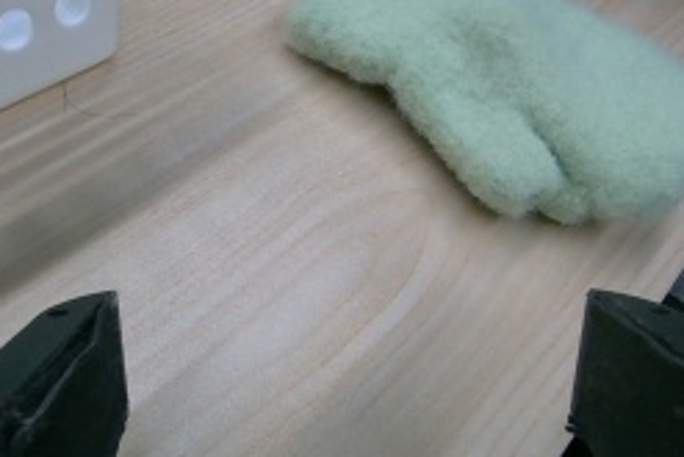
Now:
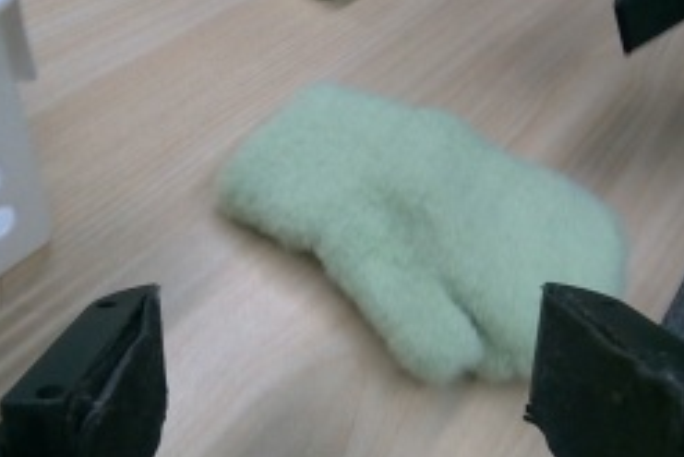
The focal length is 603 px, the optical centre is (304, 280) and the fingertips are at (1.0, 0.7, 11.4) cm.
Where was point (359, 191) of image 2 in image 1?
[436, 24]
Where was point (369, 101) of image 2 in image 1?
out of view
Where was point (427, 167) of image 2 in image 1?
[509, 3]
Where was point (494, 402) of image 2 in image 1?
[563, 248]
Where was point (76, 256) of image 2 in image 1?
[140, 73]
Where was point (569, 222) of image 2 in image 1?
[651, 71]
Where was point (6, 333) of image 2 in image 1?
[69, 134]
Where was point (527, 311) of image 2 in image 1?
[609, 142]
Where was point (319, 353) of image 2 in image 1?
[387, 184]
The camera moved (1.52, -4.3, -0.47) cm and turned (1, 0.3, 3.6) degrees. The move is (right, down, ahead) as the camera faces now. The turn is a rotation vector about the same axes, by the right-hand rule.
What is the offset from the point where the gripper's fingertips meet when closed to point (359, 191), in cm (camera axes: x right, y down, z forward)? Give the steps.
Match in image 1: (436, 24)
Lens distortion: small
With the camera's turn undone = (436, 24) rotated by (-1, -0.3, -3.6) degrees = (416, 29)
Disparity in y = 29 - 191 = -162 px
Pixels from centre = 29 - 280 = -251 px
Depth = (focal length × move down - pixels from centre × move ahead) / disparity = (603 × (-4.3) - (-251) × (-0.47)) / (-162) = (-2592.9 - 117.97) / (-162) = -2710.87 / (-162) = 16.7 cm
Right of the camera = (x - centre x) × depth / focal length = (359 - 304) × 16.7 / 603 = 1.5 cm
Down from the camera = (y - centre y) × depth / focal length = (191 - 280) × 16.7 / 603 = -2.5 cm
From the fingertips = (right, down, depth) - fingertips = (1.5, -2.5, 16.7) - (1.0, 0.7, 11.4) = (0.5, -3.2, 5.3) cm
Would closing now pinch that exact spot? no
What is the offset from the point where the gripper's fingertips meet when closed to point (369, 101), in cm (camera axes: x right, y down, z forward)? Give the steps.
Match in image 1: out of view, so can't triangulate
Depth by eye ≈ 18.6 cm
Right of the camera = (x - centre x) × depth / focal length = (369 - 304) × 18.6 / 603 = 2.0 cm
Down from the camera = (y - centre y) × depth / focal length = (101 - 280) × 18.6 / 603 = -5.5 cm
From the fingertips = (right, down, depth) - fingertips = (2.0, -5.5, 18.6) - (1.0, 0.7, 11.4) = (1.0, -6.2, 7.2) cm
Would closing now pinch that exact spot? no
